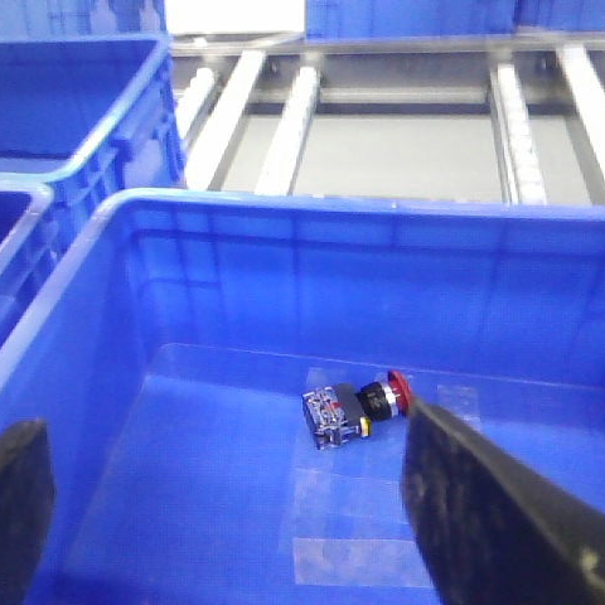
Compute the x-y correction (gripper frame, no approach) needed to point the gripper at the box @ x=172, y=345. To center the box @ x=172, y=345 on the tool axis, the gripper moves 4.5 centimetres left and 17.6 centimetres down.
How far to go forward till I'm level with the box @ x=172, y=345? The remaining forward travel before the fingers are even with the box @ x=172, y=345 is 41.1 centimetres.
